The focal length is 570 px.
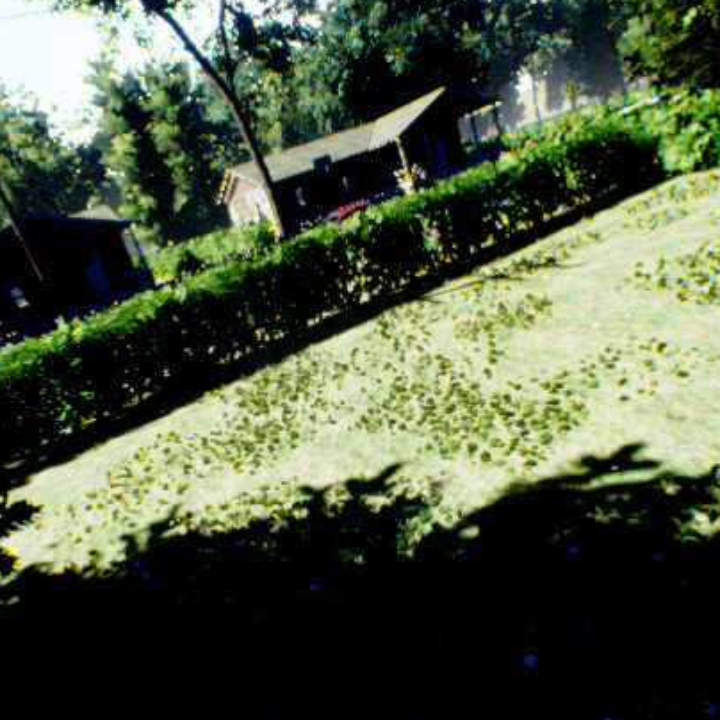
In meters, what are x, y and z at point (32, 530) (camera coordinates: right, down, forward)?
(-4.58, 2.38, 7.60)

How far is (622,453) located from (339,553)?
2.70 m

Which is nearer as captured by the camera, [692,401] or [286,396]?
[692,401]

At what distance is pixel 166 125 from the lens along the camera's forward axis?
7855 cm

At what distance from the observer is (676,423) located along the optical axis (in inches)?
212

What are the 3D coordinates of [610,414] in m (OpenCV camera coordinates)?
(2.54, 0.57, 5.88)

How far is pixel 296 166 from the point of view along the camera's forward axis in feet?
159

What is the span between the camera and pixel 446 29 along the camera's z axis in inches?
2360

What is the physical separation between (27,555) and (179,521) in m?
2.20

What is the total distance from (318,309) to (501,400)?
7.54 meters

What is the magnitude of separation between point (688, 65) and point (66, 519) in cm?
2401

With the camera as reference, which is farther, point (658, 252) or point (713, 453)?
point (658, 252)

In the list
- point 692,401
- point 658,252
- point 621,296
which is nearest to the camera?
point 692,401

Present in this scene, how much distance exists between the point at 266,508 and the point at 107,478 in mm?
3733

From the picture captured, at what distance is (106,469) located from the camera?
903 centimetres

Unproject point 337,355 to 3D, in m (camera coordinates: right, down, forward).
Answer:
(-0.45, -0.05, 11.07)

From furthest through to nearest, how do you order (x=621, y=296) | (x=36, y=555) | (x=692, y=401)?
(x=621, y=296), (x=36, y=555), (x=692, y=401)

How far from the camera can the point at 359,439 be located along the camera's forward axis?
23.5ft

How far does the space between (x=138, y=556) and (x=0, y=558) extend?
2.48 meters

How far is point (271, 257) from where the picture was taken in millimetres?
13015

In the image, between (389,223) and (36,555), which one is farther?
(389,223)

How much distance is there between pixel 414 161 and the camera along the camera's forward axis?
53.6m

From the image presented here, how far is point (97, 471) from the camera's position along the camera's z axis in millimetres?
9078
